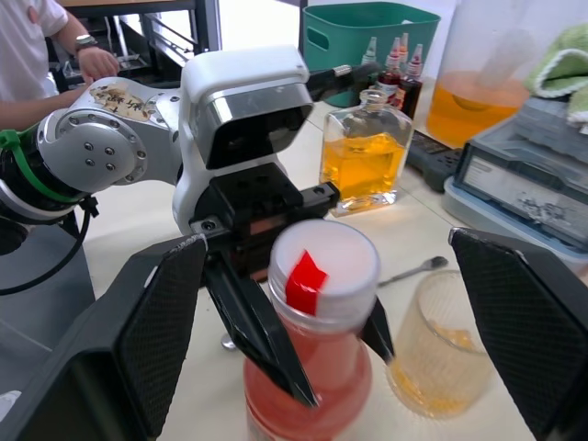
The white cap located at [340, 250] less wide than 20 millimeters? no
Let me know the depth of the little yellow liquid located at [362, 165]. (in millimeters) 412
Report the depth value at the juice bottle located at [323, 275]. (in millimeters) 113
